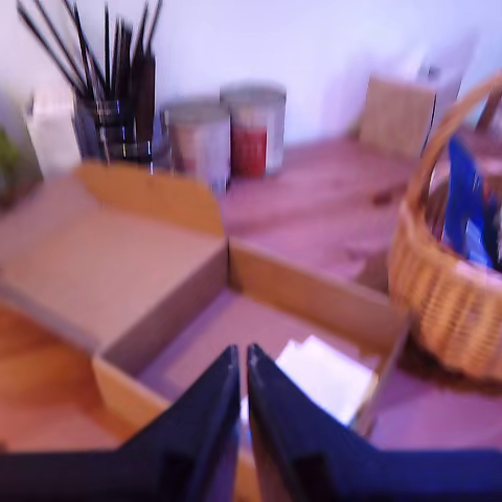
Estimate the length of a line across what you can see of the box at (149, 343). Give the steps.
Actual size: about 21.4 cm
Edge pixels: (110, 408), (221, 224)
Size in the image = sqrt((221 - 110)^2 + (408 - 224)^2) = 215 px
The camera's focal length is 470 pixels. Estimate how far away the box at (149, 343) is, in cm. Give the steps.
Depth = focal length * actual size / size in the image = 470 * 21.4 / 215 = 46.8 cm
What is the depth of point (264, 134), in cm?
70.1
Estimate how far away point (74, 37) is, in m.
0.597
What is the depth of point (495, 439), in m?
0.390
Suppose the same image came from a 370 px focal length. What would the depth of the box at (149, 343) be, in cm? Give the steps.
Depth = focal length * actual size / size in the image = 370 * 21.4 / 215 = 36.8 cm
